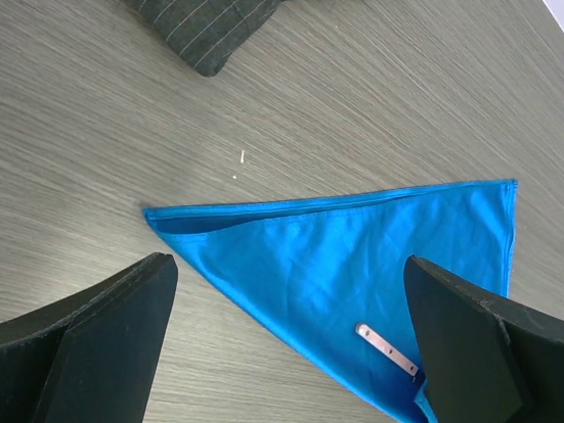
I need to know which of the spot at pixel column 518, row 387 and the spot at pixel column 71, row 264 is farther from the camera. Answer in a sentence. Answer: The spot at pixel column 71, row 264, it's more distant.
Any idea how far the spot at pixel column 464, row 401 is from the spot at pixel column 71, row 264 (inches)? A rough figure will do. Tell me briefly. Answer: approx 10 in
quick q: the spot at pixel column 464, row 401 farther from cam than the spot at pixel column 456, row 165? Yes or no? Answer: No.
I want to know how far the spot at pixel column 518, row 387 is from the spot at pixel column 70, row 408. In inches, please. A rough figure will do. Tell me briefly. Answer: ~3 in
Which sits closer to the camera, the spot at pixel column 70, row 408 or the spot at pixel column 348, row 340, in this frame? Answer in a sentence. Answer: The spot at pixel column 70, row 408 is nearer the lens.
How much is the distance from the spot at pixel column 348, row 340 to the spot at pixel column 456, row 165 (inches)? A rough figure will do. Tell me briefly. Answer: Straight line: 9 in.
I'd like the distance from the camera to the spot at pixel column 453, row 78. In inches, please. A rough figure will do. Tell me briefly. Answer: 17 in, roughly.
